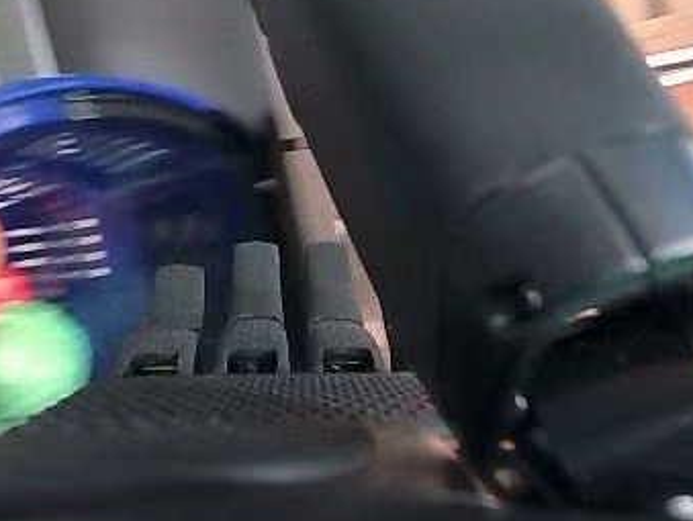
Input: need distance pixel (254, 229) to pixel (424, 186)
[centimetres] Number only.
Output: 39.8
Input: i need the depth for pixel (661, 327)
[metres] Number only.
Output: 0.062
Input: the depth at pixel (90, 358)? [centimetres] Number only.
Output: 52.7
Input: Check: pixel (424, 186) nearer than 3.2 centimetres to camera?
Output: no
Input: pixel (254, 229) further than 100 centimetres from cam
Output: no
